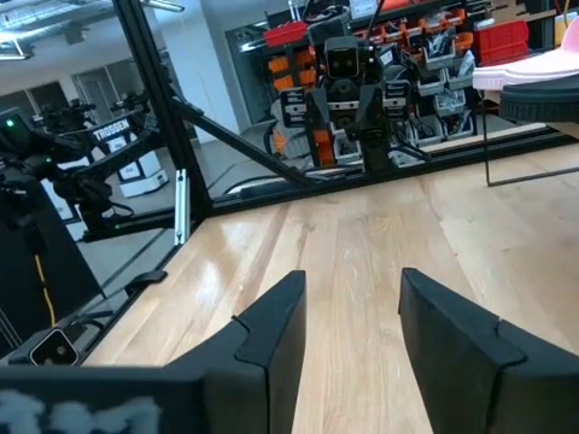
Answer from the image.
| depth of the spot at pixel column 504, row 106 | 306 millimetres |
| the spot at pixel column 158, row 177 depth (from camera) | 4516 millimetres |
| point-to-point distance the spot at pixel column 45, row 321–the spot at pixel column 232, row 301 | 2215 millimetres |
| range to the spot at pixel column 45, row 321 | 2219 millimetres |
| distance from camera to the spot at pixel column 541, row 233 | 418 millimetres |
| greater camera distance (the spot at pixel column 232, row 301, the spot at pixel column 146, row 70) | The spot at pixel column 146, row 70 |
